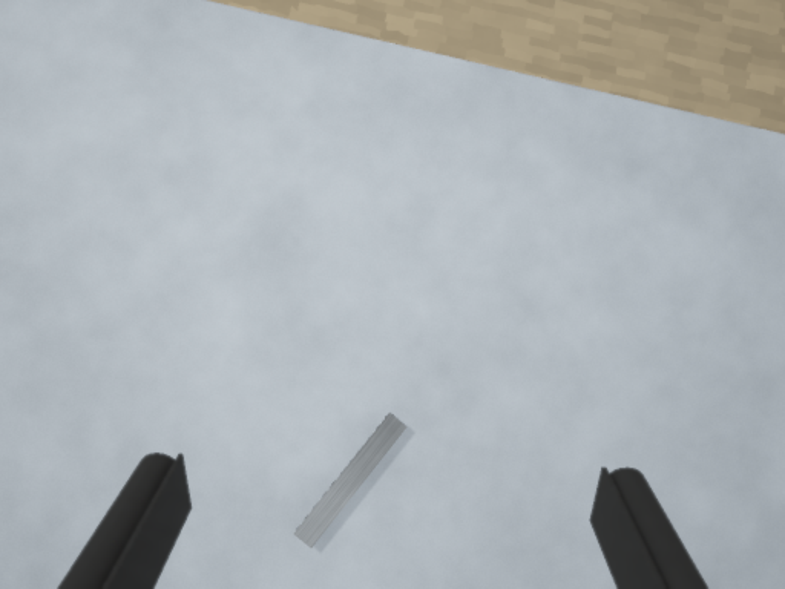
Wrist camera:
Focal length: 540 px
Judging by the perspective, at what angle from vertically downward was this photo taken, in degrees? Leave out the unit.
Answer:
5
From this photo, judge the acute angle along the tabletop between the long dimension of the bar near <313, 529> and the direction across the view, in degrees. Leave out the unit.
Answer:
51
